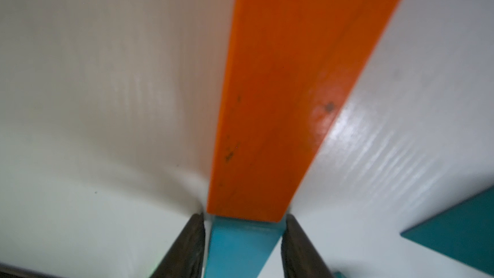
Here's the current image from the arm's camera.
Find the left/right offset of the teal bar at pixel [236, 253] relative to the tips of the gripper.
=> 3 millimetres to the left
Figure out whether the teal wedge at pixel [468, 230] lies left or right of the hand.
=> right
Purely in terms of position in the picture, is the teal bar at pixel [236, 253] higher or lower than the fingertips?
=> lower
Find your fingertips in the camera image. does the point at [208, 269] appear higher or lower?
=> lower
